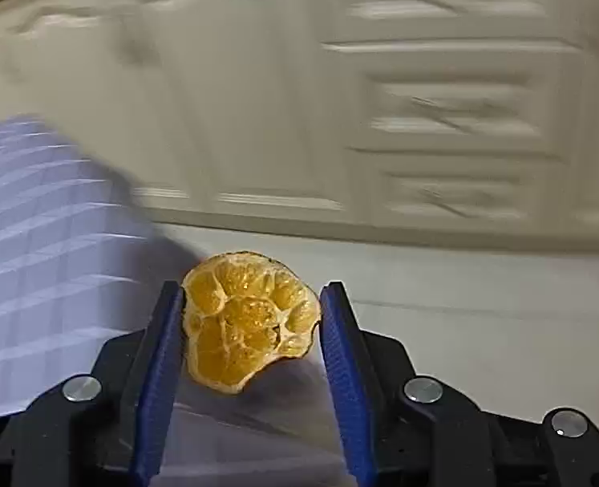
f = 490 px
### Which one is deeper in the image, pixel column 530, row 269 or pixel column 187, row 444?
pixel column 530, row 269

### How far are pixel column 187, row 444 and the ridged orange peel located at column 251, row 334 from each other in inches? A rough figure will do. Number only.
6

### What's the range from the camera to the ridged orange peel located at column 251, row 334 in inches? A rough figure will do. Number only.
5

